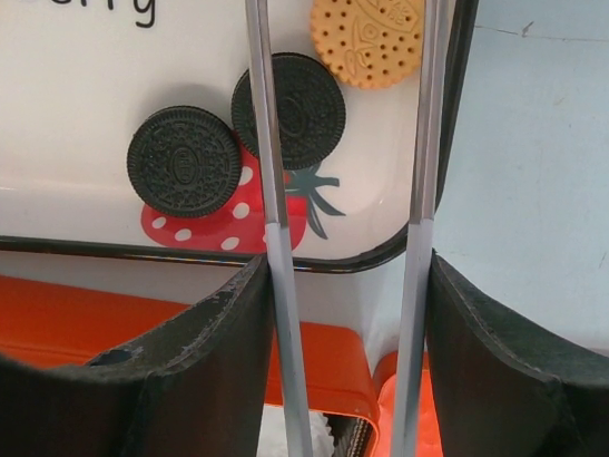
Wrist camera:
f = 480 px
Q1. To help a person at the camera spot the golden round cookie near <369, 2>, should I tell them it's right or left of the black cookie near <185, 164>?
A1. right

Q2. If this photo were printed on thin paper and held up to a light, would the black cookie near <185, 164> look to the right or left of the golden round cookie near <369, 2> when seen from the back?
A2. right

